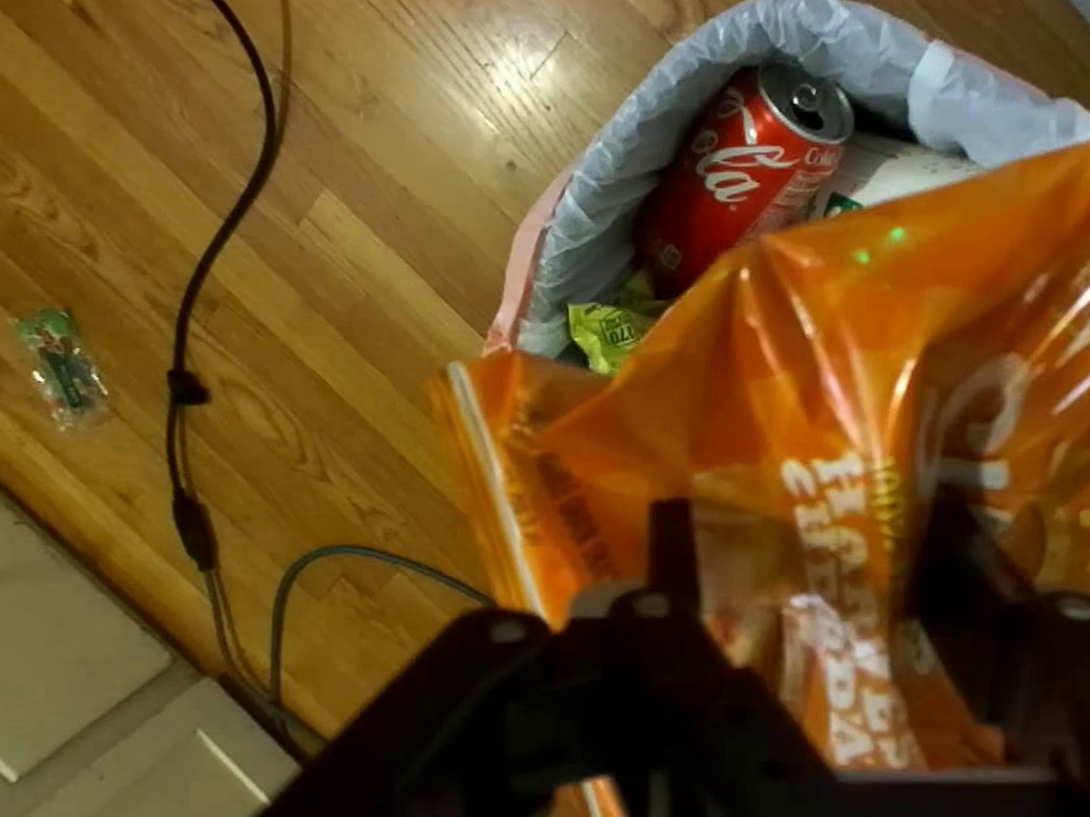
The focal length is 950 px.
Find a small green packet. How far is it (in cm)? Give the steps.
Position in the image: (63, 367)
Edge pixels: (38, 314), (87, 423)
Span in the image = √((87 - 38)² + (423 - 314)²) = 120 px
Real span ≈ 13.7 cm
Depth = focal length · real span / span in the image = 950 · 13.7 / 120 = 108.5 cm
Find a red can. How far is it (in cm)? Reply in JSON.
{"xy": [756, 161], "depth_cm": 43.5}
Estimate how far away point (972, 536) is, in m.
0.150
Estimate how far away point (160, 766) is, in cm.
109.9
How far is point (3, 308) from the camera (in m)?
1.122
